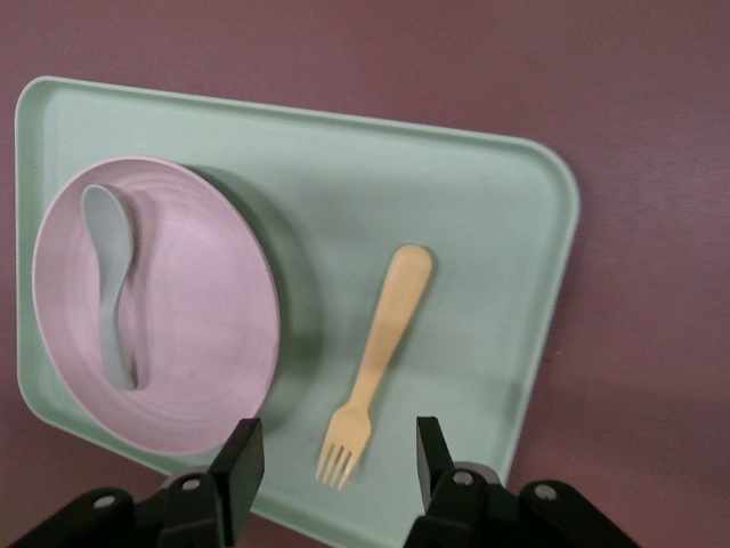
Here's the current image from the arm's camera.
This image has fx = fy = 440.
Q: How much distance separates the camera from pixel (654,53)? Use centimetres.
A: about 20.0 centimetres
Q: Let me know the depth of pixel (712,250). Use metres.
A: about 0.205 metres
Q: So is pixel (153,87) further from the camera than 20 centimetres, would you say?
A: yes
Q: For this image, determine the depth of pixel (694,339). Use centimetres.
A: about 21.3 centimetres
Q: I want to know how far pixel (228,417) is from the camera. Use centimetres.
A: about 30.0 centimetres
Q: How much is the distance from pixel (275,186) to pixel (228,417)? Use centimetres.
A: about 15.9 centimetres
